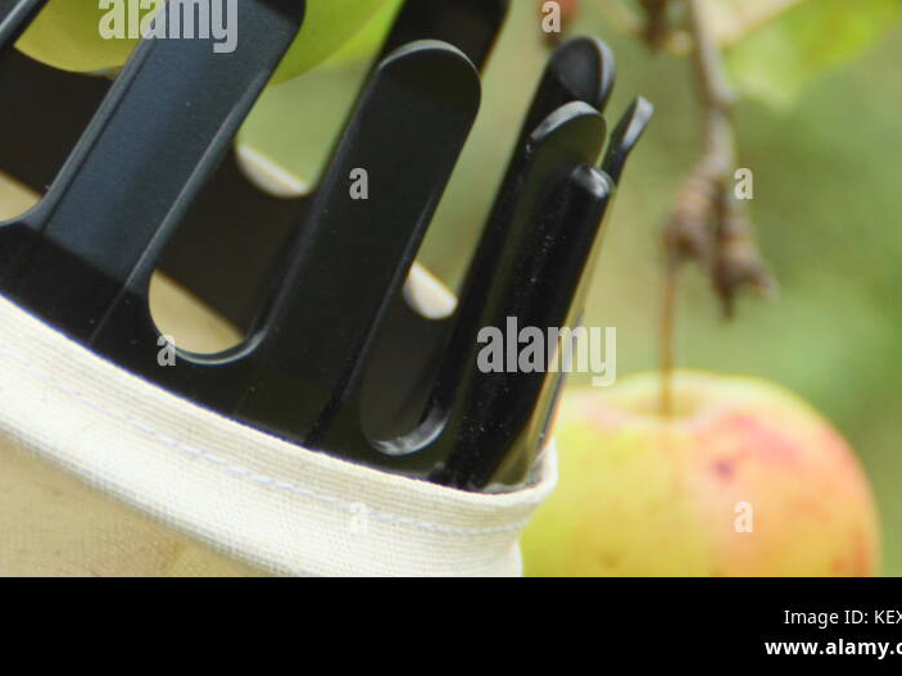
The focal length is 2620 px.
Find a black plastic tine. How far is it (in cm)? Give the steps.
Pixel: (430, 336)
Edge pixels: (374, 420), (597, 40)
Apparent span = √((597 - 374)² + (420 - 40)²) = 441 px
Actual span ≈ 6.9 cm
Depth = focal length · actual span / apparent span = 2620 · 6.9 / 441 = 41.0 cm
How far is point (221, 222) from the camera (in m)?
0.456
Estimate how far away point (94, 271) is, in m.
0.329
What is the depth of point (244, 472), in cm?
33.6
